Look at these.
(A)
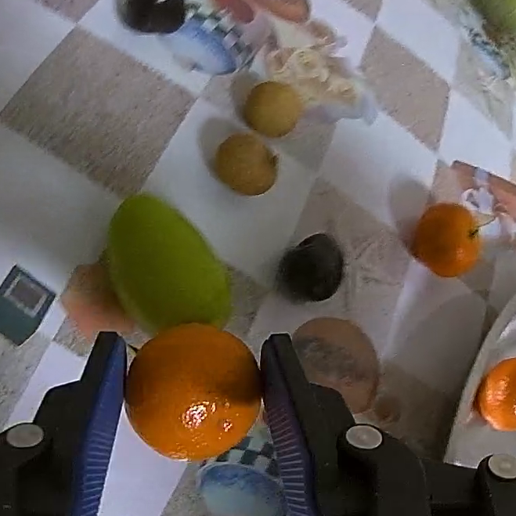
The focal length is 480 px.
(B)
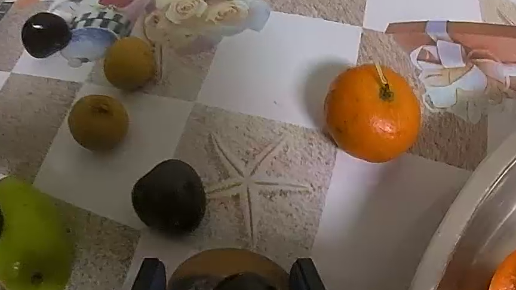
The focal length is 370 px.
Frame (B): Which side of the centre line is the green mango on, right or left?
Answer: Left
